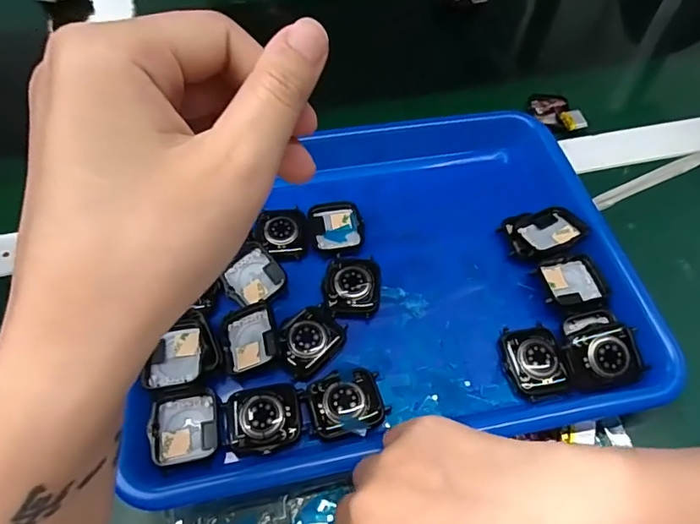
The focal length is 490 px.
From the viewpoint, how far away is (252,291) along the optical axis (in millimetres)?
328

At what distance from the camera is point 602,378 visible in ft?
0.95

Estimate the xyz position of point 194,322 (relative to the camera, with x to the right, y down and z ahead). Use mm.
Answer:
(-95, 37, 299)

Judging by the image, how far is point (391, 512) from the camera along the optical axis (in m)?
0.18

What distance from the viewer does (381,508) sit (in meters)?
0.19

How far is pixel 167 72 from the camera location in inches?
5.18

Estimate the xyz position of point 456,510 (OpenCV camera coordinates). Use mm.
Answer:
(37, 87, 171)

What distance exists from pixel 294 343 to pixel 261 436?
0.187 feet

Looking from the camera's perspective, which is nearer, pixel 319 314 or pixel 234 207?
pixel 234 207

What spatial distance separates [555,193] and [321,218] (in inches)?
6.93

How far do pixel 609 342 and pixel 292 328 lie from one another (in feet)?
0.63

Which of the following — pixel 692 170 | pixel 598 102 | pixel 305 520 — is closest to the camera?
pixel 305 520

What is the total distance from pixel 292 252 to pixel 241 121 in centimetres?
21.4

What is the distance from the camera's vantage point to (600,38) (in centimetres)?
140.9

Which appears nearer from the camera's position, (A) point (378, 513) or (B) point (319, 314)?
(A) point (378, 513)

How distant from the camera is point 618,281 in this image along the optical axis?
0.32 metres

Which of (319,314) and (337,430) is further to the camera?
(319,314)

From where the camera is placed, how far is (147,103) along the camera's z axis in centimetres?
12.5

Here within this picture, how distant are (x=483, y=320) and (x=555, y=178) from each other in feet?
0.43

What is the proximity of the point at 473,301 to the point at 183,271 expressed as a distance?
0.24 meters

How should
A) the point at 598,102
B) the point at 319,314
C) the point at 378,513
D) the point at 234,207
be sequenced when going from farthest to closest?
the point at 598,102 → the point at 319,314 → the point at 378,513 → the point at 234,207

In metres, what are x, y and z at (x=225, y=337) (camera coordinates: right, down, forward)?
(-0.079, 0.048, 0.310)

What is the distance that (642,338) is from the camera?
0.30 meters
